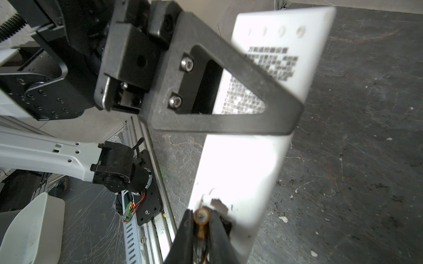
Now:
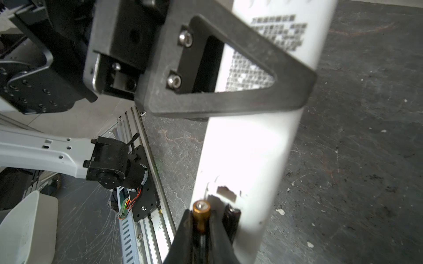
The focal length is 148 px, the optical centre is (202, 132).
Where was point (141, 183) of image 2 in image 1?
[145, 187]
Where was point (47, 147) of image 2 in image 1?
[57, 151]
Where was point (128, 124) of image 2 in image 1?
[134, 128]
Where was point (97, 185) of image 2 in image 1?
[103, 188]
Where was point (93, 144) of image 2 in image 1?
[100, 149]
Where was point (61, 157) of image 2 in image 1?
[69, 161]
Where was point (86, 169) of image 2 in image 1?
[93, 172]
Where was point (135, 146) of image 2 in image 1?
[140, 151]
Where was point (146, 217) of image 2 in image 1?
[149, 221]
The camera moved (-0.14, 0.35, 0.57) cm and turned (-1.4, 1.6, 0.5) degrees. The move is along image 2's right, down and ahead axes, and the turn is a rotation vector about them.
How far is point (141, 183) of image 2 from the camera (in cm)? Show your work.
Match in image 1: (145, 187)
Lens distortion: small
With the camera's turn undone = (145, 187) rotated by (1.4, -1.6, -0.5) degrees = (141, 184)
Shift in y = 184 - 183 = 1 px, too small to triangulate
Depth by eye ≈ 38.5 cm
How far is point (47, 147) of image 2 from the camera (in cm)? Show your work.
Match in image 1: (57, 151)
Lens distortion: small
With the camera's turn undone = (57, 151) rotated by (1.4, -1.6, -0.5) degrees = (49, 149)
Shift in x = 49 - 47 = 2 px, too small to triangulate
Depth by eye ≈ 26.2 cm
